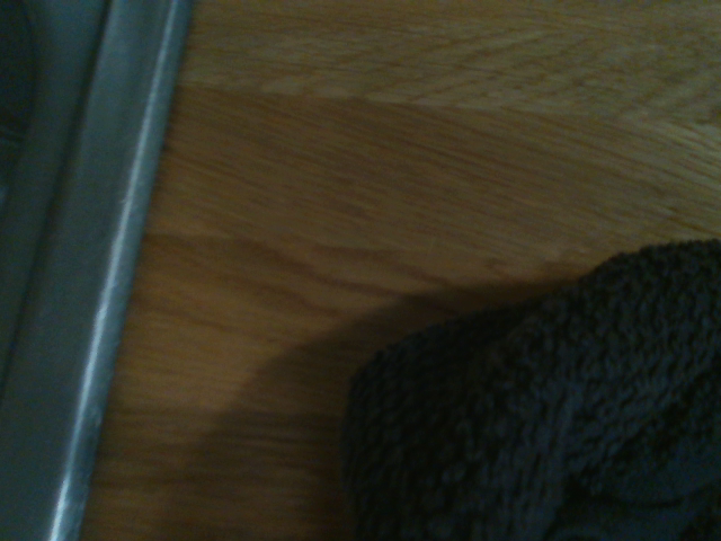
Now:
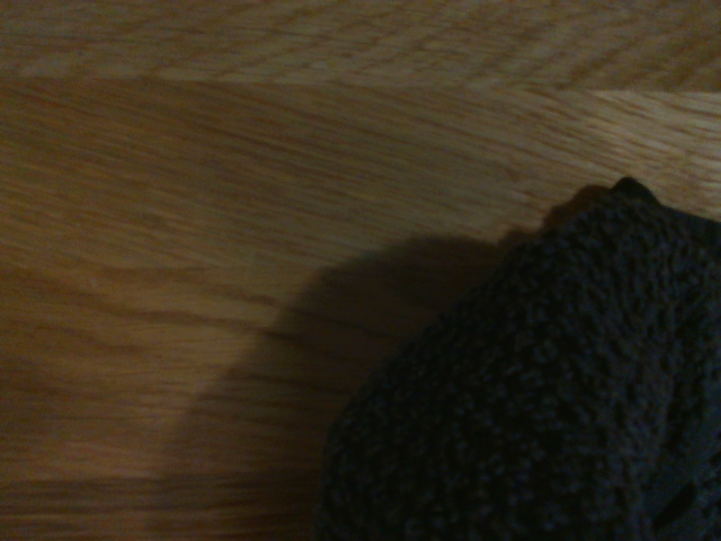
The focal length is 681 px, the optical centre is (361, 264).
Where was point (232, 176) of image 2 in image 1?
[419, 179]
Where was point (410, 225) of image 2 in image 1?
[566, 229]
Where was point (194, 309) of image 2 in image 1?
[384, 283]
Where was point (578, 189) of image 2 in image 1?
[716, 209]
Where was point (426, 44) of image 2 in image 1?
[585, 81]
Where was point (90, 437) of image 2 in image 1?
[299, 377]
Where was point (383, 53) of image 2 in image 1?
[549, 87]
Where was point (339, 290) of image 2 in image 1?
[504, 277]
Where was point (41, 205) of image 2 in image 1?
[271, 192]
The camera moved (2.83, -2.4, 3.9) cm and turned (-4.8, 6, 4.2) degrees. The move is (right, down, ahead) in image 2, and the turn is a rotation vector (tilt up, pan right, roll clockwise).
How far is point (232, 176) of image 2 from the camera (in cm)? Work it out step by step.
In image 1: (419, 179)
Lens distortion: small
With the camera's turn undone = (419, 179) rotated by (4.8, -6, -4.2) degrees = (339, 119)
Shift in x = 339 − 232 = 107 px
Pixels from centre = 339 − 361 = -22 px
Depth = (focal length × move right − pixels from centre × move ahead) / shift = (681 × 2.83 − (-22) × 3.9) / 107 = (1927.23 − (-85.8)) / 107 = 2013.03 / 107 = 18.8 cm
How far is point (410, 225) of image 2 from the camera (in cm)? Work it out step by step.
In image 1: (566, 229)
Lens distortion: small
With the camera's turn undone = (566, 229) rotated by (4.8, -6, -4.2) degrees = (487, 161)
Shift in x = 487 − 410 = 77 px
Pixels from centre = 487 − 361 = 126 px
Depth = (focal length × move right − pixels from centre × move ahead) / shift = (681 × 2.83 − 126 × 3.9) / 77 = (1927.23 − 491.4) / 77 = 1435.83 / 77 = 18.6 cm
